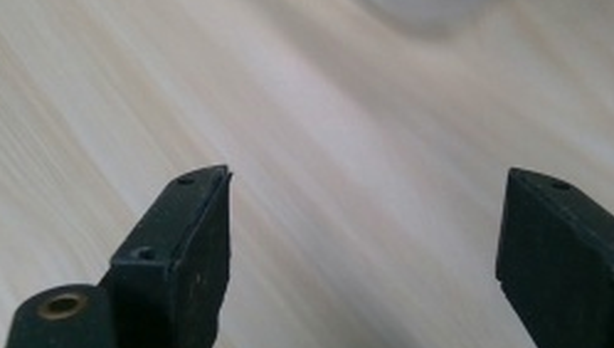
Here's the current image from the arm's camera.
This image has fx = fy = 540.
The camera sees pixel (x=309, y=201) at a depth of 16.2 centimetres.
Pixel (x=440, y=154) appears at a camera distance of 16.7 centimetres.
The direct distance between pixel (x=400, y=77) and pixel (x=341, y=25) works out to 3.0 centimetres.
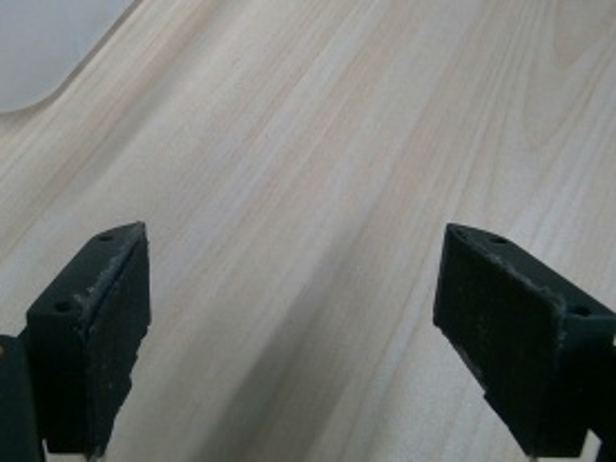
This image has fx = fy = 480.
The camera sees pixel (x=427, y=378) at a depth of 13.8 centimetres.
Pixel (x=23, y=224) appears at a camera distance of 13.1 centimetres.
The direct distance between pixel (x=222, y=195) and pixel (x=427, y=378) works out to 7.8 centimetres.
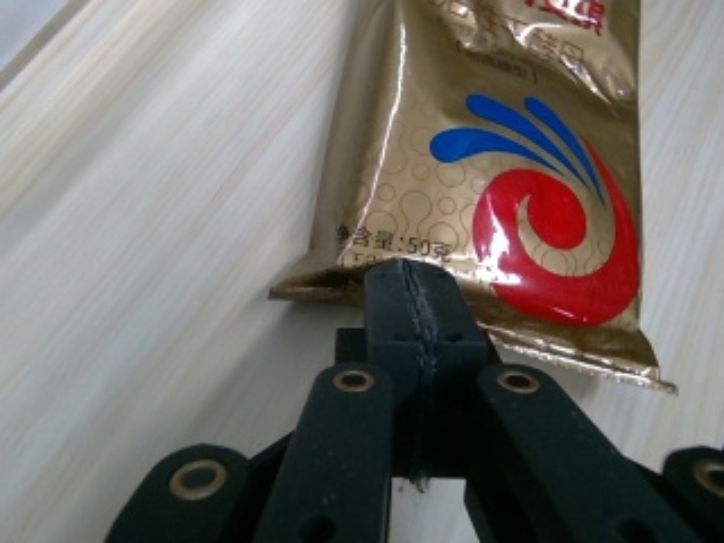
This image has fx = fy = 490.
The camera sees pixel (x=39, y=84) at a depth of 12.5 centimetres.
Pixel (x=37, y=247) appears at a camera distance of 11.5 centimetres.
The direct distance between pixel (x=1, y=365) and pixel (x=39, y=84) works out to 7.2 centimetres.
